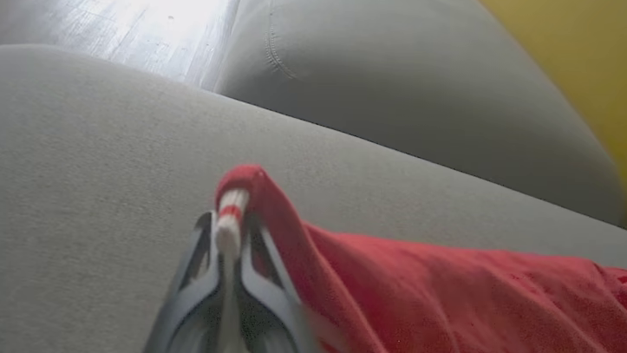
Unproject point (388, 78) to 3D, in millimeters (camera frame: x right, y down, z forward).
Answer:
(93, -124, 565)

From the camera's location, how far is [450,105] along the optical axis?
0.586 meters

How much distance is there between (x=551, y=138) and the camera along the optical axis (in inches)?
24.94

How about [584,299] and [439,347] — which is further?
[584,299]

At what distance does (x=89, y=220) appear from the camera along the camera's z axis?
0.211 m

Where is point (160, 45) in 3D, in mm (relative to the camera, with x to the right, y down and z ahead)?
(-418, -361, 1106)

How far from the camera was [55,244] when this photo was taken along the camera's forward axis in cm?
19.4

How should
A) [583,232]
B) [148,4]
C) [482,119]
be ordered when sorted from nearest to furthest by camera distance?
[583,232] < [482,119] < [148,4]

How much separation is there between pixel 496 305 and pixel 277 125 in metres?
0.206

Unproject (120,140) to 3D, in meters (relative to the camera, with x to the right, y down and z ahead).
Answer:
(-0.128, -0.024, 0.266)

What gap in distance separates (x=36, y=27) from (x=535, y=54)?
1157 millimetres

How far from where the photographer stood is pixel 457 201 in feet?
1.170

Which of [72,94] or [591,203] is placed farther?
[591,203]

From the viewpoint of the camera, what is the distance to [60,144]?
0.243 m

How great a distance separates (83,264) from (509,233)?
297 millimetres

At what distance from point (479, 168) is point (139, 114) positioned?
454mm

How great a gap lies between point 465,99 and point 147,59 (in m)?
0.774

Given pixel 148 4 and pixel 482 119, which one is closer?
pixel 482 119

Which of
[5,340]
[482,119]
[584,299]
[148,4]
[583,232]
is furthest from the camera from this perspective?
[148,4]

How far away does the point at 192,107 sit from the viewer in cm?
32.0

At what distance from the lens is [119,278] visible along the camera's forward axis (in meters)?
0.194

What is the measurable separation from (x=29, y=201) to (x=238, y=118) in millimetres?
169

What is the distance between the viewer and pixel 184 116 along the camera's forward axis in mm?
310
